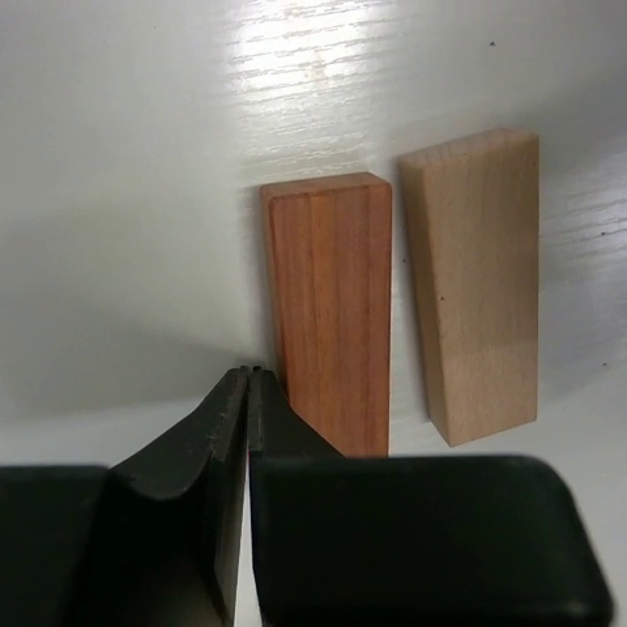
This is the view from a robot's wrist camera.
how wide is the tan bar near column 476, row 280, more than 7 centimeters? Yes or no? no
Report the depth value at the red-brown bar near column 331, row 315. approximately 13.1 centimeters
